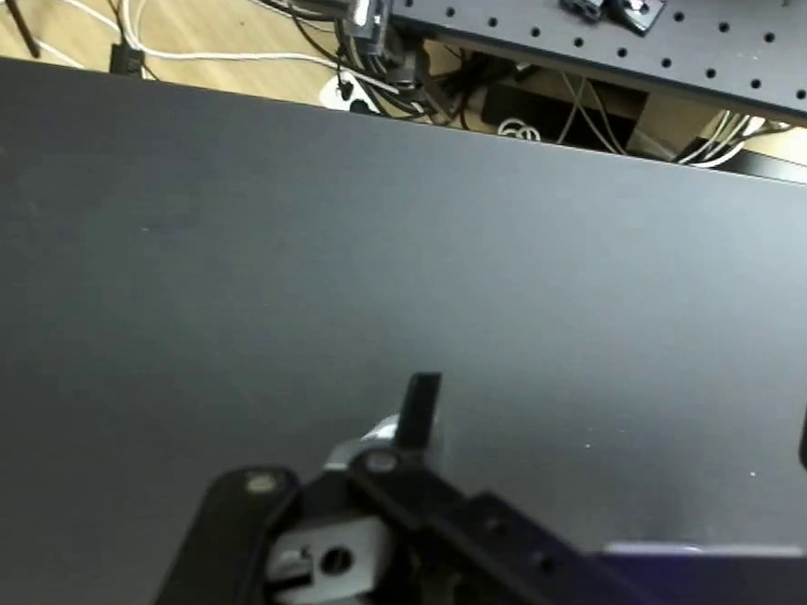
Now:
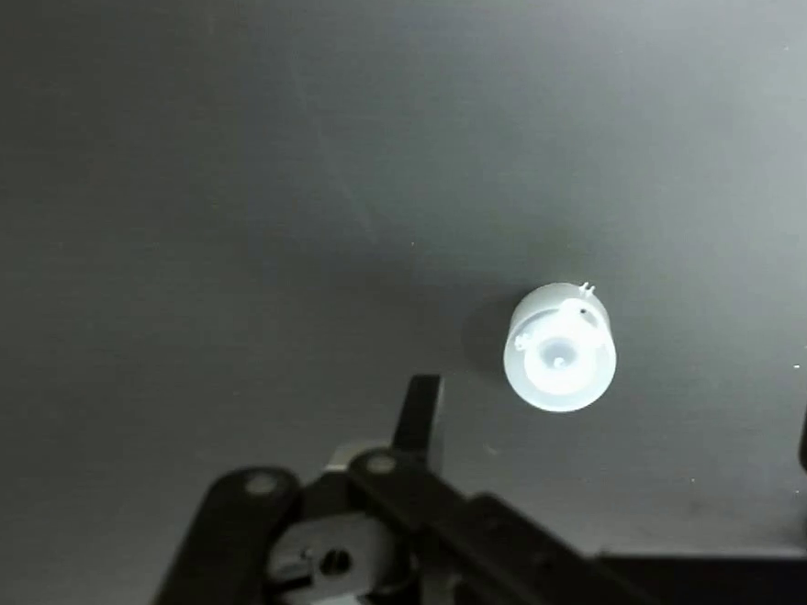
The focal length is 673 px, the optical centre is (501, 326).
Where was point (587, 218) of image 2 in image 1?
[396, 358]
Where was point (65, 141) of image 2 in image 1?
[30, 377]
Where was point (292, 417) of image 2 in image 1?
hidden
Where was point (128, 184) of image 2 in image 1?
[75, 398]
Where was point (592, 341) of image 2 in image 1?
hidden
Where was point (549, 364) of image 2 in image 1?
hidden
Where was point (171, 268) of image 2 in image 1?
[111, 454]
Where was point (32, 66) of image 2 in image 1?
[4, 331]
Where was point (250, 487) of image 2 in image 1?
on the gripper
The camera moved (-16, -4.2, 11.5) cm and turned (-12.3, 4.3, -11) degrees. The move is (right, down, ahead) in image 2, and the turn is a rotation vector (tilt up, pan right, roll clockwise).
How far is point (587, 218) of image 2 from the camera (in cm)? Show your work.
In image 1: (396, 358)
Lens distortion: small
With the camera's turn undone = (396, 358) rotated by (12.3, -4.3, 11) degrees = (351, 186)
Shift in x = 351 - 587 = -236 px
Pixels from centre = 351 - 501 = -150 px
Depth = (focal length * move right - pixels from centre * move ahead) / shift = (673 * (-16) - (-150) * 11.5) / (-236) = (-10768 - (-1725)) / (-236) = -9043 / (-236) = 38.3 cm
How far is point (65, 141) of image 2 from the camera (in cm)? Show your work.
In image 1: (30, 377)
Lens distortion: small
With the camera's turn undone = (30, 377) rotated by (12.3, -4.3, 11) degrees = (-48, 127)
Shift in x = -48 - 65 = -113 px
Pixels from centre = -48 - 501 = -549 px
Depth = (focal length * move right - pixels from centre * move ahead) / shift = (673 * (-16) - (-549) * 11.5) / (-113) = (-10768 - (-6313.5)) / (-113) = -4454.5 / (-113) = 39.4 cm
